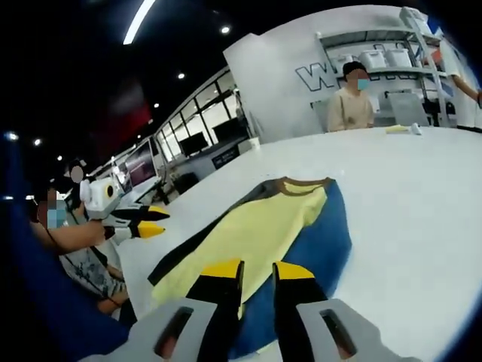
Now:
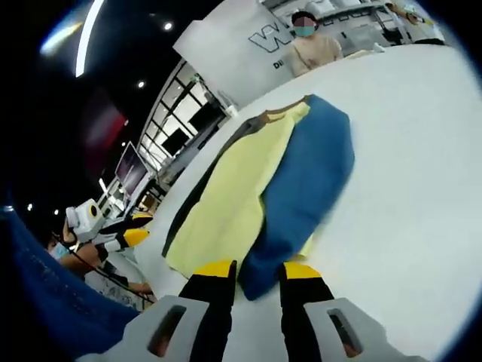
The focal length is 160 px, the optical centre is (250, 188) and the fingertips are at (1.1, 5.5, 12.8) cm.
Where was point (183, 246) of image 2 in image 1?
[174, 285]
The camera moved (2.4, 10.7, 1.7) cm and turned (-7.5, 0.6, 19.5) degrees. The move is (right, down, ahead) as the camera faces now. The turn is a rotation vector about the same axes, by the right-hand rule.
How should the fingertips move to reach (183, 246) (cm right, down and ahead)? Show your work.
Match in image 1: (174, 285)
Lens distortion: too large to triangulate
Depth by eye ~ 24.1 cm
Right of the camera ~ -11.4 cm
Down from the camera ~ 9.7 cm
Offset = (right, down, depth) - fingertips = (-11.4, 9.7, 24.1) - (1.1, 5.5, 12.8) = (-12.5, 4.2, 11.3) cm
Between the fingers? no
